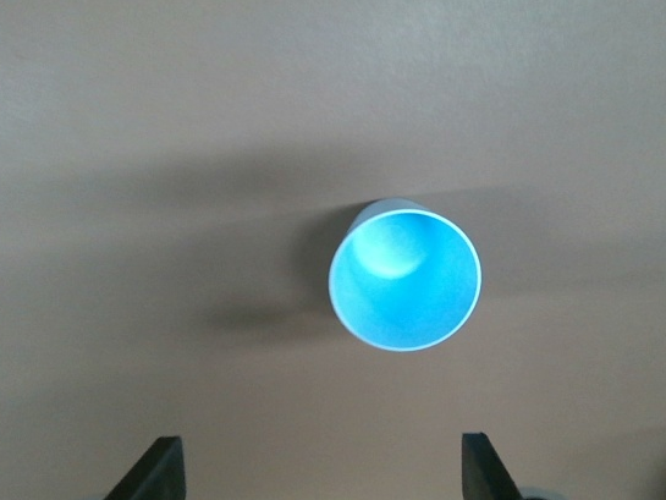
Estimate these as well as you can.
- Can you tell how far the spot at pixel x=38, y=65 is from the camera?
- 28.7cm
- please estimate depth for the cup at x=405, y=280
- 30.9cm
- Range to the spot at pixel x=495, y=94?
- 28.0cm
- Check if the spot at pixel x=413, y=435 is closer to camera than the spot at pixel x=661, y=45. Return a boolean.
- false
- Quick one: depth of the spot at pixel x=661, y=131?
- 28.1cm
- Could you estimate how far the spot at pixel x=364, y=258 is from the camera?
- 31.3cm
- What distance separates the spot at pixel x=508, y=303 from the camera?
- 32.0cm
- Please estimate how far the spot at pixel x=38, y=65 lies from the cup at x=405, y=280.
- 25.5cm
